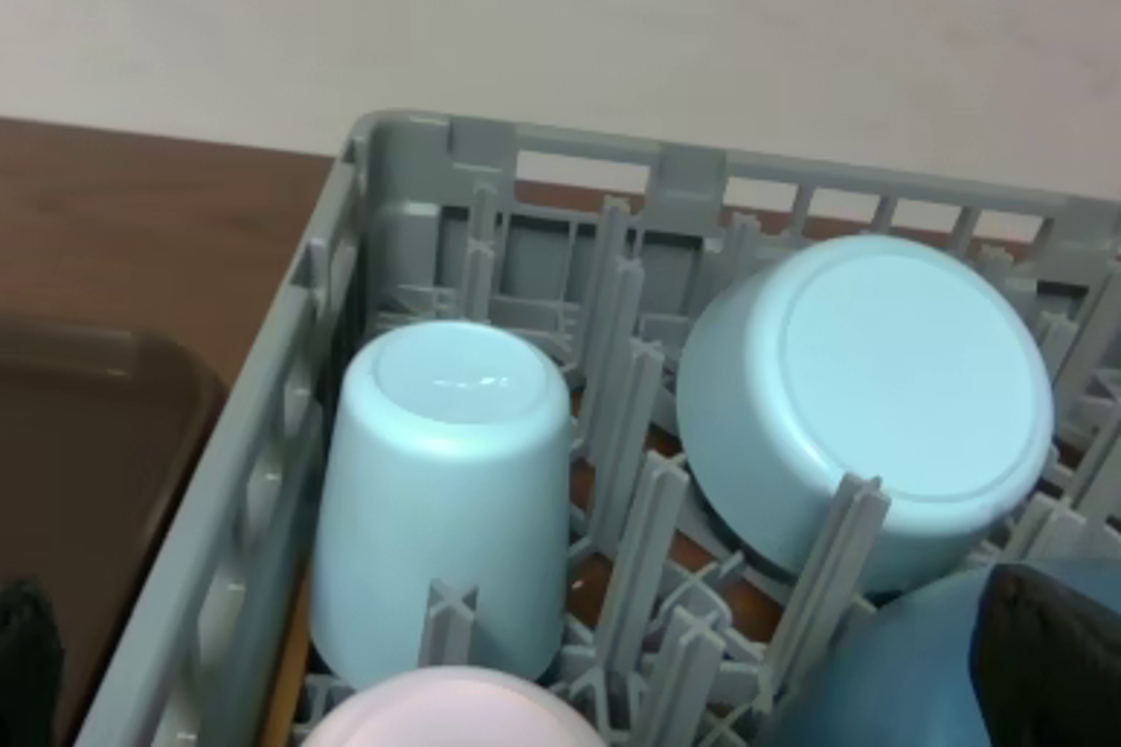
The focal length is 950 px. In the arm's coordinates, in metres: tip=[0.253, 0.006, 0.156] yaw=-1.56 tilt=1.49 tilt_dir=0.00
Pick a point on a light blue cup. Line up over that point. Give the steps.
Light blue cup: at (437, 486)
Going straight down, the gripper lands: below the image
Gap right in the image ≈ -0.007 m
Gap up in the image ≈ 0.104 m
Image right, in the arm's axes = (cos(yaw), sin(yaw)) = (cos(-1.56), sin(-1.56)) = (0.011, -1.000)
Image up, in the arm's axes = (-sin(yaw), cos(yaw)) = (1.000, 0.011)
Move = gap right · image right + gap up · image up = -0.007 · (0.011, -1.000) + 0.104 · (1.000, 0.011) = (0.104, 0.008) m
Goal = tip + move = (0.253, 0.006) + (0.104, 0.008) = (0.357, 0.014) m
Distance to move = √(0.104² + 0.008²) = 0.104 m
Lined up to begin with (within 0.02 m)? 0.104 ≥ 0.02, so no
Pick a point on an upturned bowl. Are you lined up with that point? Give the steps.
Upturned bowl: at (872, 402)
Going straight down, the gripper lands: below the image
Gap right in the image ≈ 0.119 m
Gap up in the image ≈ 0.165 m
Image right, in the arm's axes = (cos(yaw), sin(yaw)) = (cos(-1.56), sin(-1.56)) = (0.011, -1.000)
Image up, in the arm's axes = (-sin(yaw), cos(yaw)) = (1.000, 0.011)
Move = gap right · image right + gap up · image up = 0.119 · (0.011, -1.000) + 0.165 · (1.000, 0.011) = (0.166, -0.117) m
Goal = tip + move = (0.253, 0.006) + (0.166, -0.117) = (0.419, -0.111) m
Distance to move = √(0.166² + (-0.117)²) = 0.203 m
Lined up (within 0.02 m)? 0.203 ≥ 0.02, so no
